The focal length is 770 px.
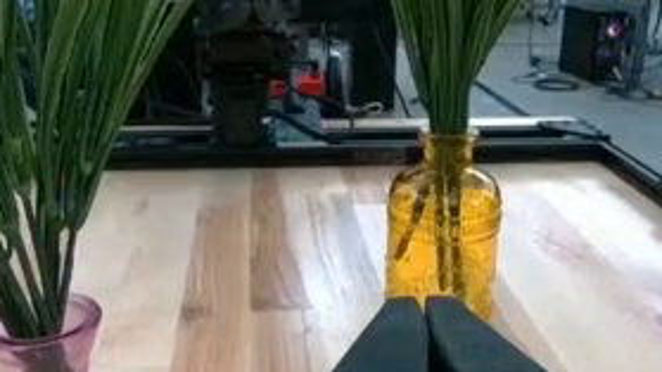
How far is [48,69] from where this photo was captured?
8.06 inches

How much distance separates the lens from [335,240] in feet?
1.899

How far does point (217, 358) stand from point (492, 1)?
24.4cm

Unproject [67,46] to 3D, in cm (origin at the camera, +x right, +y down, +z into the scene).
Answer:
(-7.0, -3.7, 20.5)

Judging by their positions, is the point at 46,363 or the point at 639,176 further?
the point at 639,176

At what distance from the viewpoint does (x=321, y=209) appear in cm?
63.3

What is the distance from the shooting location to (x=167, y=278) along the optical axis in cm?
51.9

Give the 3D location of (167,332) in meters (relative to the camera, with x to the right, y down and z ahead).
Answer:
(-0.097, 0.088, 0.456)

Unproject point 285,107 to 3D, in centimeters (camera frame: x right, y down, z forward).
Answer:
(-4.8, -8.5, 84.0)

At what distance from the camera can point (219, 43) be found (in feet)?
2.376

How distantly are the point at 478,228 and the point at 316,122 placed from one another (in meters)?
0.403

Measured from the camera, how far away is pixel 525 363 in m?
0.080

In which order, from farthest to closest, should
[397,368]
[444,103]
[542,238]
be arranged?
[542,238] → [444,103] → [397,368]

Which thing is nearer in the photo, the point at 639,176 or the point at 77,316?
the point at 77,316

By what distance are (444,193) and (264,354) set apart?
0.451 feet

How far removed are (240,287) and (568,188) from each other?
339 millimetres

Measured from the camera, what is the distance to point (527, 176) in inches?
28.24

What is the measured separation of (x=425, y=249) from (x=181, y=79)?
51.8 centimetres

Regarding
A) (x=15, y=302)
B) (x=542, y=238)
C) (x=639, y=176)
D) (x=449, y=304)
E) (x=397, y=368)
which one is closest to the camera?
(x=397, y=368)

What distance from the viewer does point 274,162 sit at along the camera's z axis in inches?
29.17

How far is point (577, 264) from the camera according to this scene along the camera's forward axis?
54.8 cm

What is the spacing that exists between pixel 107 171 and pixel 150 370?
32.8 centimetres

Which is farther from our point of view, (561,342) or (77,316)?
(561,342)
